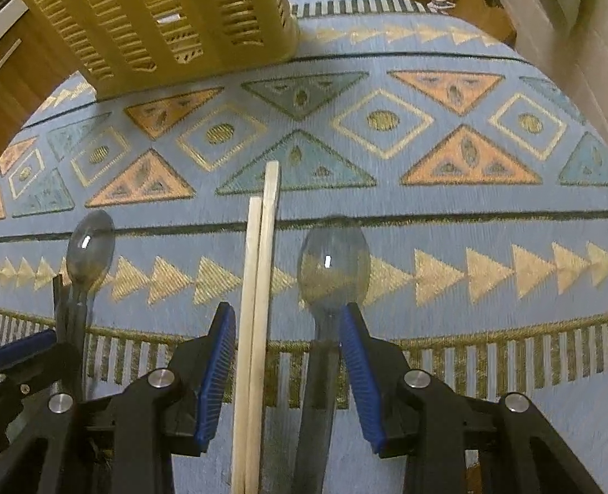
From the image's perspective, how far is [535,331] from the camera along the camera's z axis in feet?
0.454

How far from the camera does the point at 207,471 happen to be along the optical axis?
13.7 cm

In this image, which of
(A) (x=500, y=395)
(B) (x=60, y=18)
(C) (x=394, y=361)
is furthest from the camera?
(B) (x=60, y=18)

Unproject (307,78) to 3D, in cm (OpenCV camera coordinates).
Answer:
(0.3, -11.7, 21.8)

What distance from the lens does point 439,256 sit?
161 mm

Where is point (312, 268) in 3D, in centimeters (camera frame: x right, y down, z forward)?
(0.4, 1.1, 16.8)

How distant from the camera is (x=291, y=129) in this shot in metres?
0.202

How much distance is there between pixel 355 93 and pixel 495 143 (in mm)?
96

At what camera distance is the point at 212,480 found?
13.5 centimetres

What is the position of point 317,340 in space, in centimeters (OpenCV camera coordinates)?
(0.6, 4.3, 15.6)

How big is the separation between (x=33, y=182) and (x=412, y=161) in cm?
30.5

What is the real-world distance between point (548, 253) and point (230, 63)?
245 millimetres

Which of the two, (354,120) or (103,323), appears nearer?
(103,323)

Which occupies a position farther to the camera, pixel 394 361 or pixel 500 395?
pixel 500 395

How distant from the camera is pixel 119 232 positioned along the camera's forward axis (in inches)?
7.64

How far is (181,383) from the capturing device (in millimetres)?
74

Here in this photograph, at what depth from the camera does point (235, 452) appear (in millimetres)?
139

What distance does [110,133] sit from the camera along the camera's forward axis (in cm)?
23.1

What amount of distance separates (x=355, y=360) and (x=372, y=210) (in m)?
0.098

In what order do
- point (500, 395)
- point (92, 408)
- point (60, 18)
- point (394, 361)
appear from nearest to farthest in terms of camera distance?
point (92, 408), point (394, 361), point (500, 395), point (60, 18)

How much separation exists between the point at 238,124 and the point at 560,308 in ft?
0.722

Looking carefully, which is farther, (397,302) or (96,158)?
(96,158)

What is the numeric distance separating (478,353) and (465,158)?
0.354 feet
